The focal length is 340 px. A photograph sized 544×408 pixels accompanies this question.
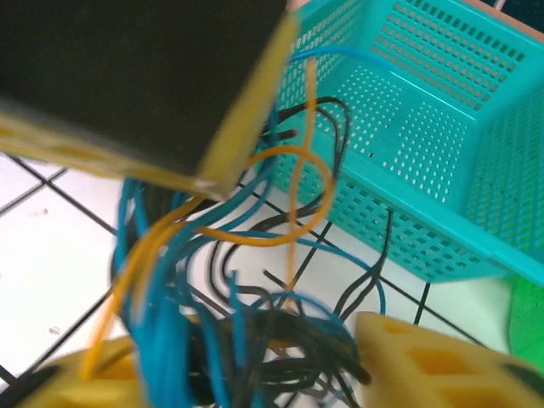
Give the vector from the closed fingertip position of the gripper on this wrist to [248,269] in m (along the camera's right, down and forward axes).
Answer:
(-0.020, 0.013, 0.164)

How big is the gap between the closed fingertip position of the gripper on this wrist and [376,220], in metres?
0.173

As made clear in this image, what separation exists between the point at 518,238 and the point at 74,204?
0.334 meters

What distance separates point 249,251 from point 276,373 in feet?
0.615

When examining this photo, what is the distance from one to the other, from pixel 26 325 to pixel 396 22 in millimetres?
494

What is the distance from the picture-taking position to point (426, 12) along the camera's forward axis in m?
0.407

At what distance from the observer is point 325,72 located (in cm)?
38.8

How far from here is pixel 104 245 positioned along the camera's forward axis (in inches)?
9.45

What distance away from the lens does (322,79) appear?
0.386 meters

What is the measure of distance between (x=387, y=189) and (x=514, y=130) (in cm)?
27.2

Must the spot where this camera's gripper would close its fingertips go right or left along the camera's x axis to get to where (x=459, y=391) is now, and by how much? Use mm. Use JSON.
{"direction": "right", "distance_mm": 30}

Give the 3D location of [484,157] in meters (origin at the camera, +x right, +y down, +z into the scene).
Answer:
(0.240, -0.056, 0.377)

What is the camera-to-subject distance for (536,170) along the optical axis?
11.27 inches

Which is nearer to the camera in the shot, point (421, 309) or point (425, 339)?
point (425, 339)

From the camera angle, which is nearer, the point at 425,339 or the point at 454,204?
the point at 425,339

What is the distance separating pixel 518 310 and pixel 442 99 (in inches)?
11.35

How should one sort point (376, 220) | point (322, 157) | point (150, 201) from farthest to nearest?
point (376, 220), point (322, 157), point (150, 201)

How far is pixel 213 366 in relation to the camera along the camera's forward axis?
72 millimetres

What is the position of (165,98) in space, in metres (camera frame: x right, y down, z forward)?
(-0.012, -0.012, 0.037)

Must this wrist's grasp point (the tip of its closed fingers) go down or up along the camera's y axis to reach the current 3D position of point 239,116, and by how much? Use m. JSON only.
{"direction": "up", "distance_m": 0.047}

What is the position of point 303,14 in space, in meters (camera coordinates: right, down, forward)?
(0.027, -0.162, 0.280)

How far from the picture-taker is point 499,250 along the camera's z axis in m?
0.186

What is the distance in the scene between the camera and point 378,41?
0.449m

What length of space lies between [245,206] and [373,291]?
4.98 inches

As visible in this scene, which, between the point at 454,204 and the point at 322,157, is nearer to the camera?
the point at 322,157

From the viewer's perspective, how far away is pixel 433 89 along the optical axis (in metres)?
0.447

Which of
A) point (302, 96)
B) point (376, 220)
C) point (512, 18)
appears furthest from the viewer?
point (512, 18)
